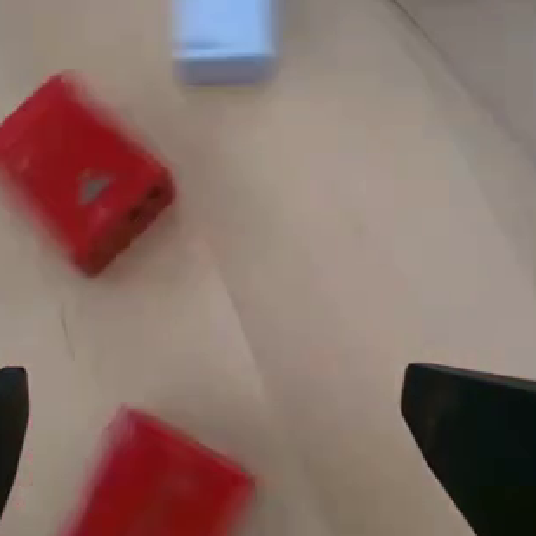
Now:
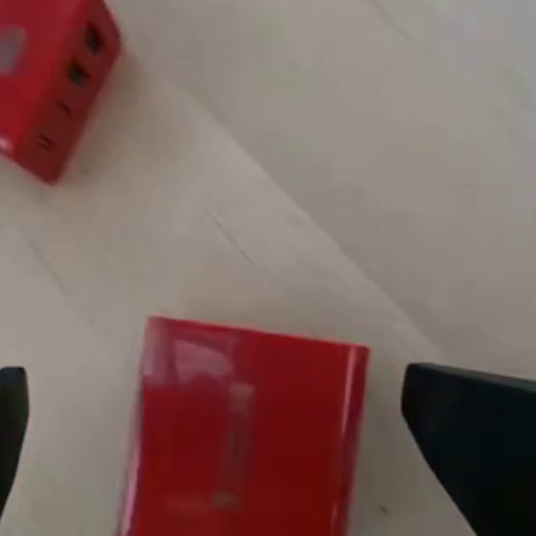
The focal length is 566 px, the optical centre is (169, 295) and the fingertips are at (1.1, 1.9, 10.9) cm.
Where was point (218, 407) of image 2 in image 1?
[149, 486]
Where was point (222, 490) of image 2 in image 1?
out of view
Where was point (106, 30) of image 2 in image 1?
[166, 192]
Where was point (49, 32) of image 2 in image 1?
[126, 187]
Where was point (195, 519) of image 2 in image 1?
out of view
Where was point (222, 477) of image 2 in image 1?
[133, 535]
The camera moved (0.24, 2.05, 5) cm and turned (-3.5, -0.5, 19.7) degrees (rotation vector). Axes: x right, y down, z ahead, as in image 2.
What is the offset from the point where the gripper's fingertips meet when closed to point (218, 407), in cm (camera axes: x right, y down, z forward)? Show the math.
In image 1: (149, 486)
Lens distortion: small
Corrected for the turn = (149, 486) rotated by (3.5, 0.5, -19.7) degrees = (213, 444)
Shift in y = 444 - 407 = 37 px
Pixels from centre = 444 - 295 = 149 px
Depth = (focal length * move down - pixels from centre * move ahead) / shift = (566 * 2.05 - 149 * 5) / 37 = (1160.3 - 745) / 37 = 415.3 / 37 = 11.2 cm
Right of the camera = (x - centre x) * depth / focal length = (218 - 169) * 11.2 / 566 = 1.0 cm
Down from the camera = (y - centre y) * depth / focal length = (407 - 295) * 11.2 / 566 = 2.2 cm
From the fingertips = (right, down, depth) - fingertips = (1.0, 2.2, 11.2) - (1.1, 1.9, 10.9) = (-0.1, 0.3, 0.3) cm
Is that point where the fingertips would close? yes
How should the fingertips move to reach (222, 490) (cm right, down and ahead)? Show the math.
In image 1: out of view, so can't triangulate
Depth: about 10.8 cm
Right of the camera = (x - centre x) * depth / focal length = (222 - 169) * 10.8 / 566 = 1.0 cm
Down from the camera = (y - centre y) * depth / focal length = (490 - 295) * 10.8 / 566 = 3.7 cm
From the fingertips = (right, down, depth) - fingertips = (1.0, 3.7, 10.8) - (1.1, 1.9, 10.9) = (-0.1, 1.8, -0.1) cm
Is that point where the fingertips would close? maybe
